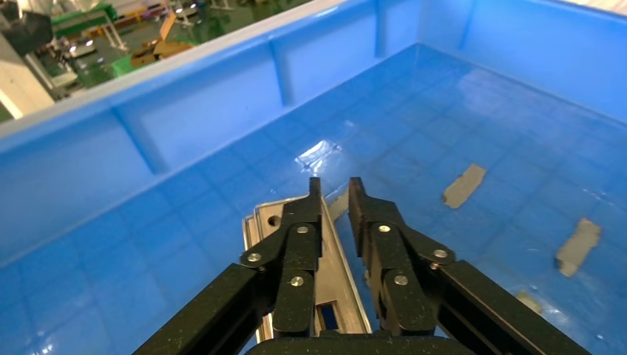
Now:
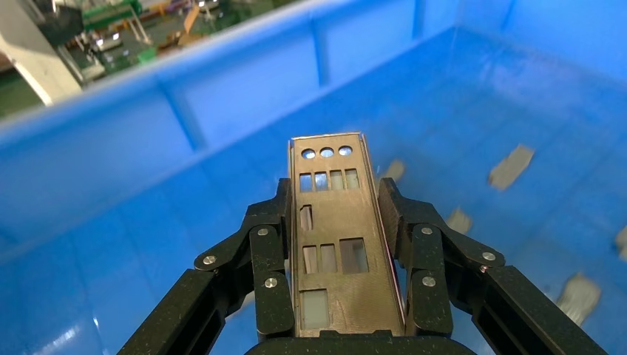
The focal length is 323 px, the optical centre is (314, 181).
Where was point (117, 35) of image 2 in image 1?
[90, 42]
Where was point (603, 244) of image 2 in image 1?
[545, 261]
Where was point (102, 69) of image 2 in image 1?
[74, 76]
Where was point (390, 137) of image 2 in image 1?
[350, 157]
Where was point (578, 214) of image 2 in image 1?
[524, 232]
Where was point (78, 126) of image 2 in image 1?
[23, 156]
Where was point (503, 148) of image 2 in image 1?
[457, 167]
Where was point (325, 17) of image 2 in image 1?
[284, 39]
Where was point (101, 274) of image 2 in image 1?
[50, 308]
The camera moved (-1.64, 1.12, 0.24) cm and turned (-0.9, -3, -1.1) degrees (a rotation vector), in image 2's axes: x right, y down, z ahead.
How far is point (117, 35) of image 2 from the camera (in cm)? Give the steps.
In image 1: (90, 42)
Lens distortion: small
With the camera's turn undone = (90, 42) rotated by (0.9, 3, 1.1) degrees = (115, 37)
Parallax in x = 115 - 117 = -2 px, too small to triangulate
Estimated depth: about 287.6 cm
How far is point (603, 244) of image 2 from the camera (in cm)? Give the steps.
In image 1: (545, 261)
Lens distortion: small
With the camera's turn undone = (545, 261) rotated by (0.9, 3, 1.1) degrees = (569, 263)
Parallax in x = 569 - 603 = -34 px
Pixels from centre = 569 - 314 = 255 px
Depth = (focal length * move right - pixels from centre * move ahead) / parallax = (323 * (-1.64) - 255 * 0.24) / (-34) = (-529.72 - 61.2) / (-34) = -590.92 / (-34) = 17.4 cm
